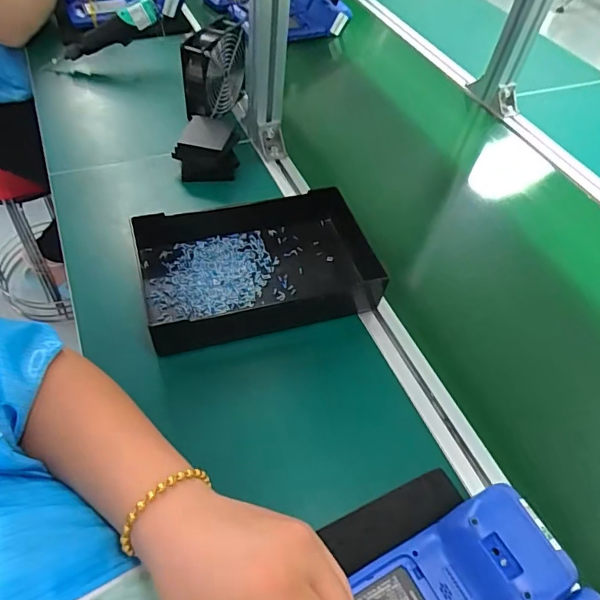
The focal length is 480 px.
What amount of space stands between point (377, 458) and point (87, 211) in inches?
19.32

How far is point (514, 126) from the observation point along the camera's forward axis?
0.870 metres

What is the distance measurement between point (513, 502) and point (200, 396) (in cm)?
29.0

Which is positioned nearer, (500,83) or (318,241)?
(318,241)

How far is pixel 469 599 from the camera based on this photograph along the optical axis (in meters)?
0.346

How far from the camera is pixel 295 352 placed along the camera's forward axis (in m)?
0.508

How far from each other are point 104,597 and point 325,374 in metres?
0.290

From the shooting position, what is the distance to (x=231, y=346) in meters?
0.501

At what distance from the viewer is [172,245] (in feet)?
1.859

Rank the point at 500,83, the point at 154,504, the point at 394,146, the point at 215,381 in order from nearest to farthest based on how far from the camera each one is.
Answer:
the point at 154,504
the point at 215,381
the point at 500,83
the point at 394,146

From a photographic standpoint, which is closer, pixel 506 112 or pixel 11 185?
pixel 506 112

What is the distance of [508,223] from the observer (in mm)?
1045

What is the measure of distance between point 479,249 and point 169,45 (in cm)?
75.7

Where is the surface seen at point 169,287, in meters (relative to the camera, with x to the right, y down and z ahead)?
(-0.148, -0.014, 0.533)

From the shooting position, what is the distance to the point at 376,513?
403 millimetres

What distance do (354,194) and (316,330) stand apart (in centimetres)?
61.8

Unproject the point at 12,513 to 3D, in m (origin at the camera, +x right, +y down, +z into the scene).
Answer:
(-0.154, 0.115, 0.247)

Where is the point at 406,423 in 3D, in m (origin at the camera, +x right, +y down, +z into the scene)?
(0.106, 0.125, 0.484)

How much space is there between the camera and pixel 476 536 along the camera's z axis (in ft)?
1.157

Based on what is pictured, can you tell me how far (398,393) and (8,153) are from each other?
3.001 ft

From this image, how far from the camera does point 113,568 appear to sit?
0.918 feet

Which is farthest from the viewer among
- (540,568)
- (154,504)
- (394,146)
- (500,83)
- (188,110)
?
(394,146)
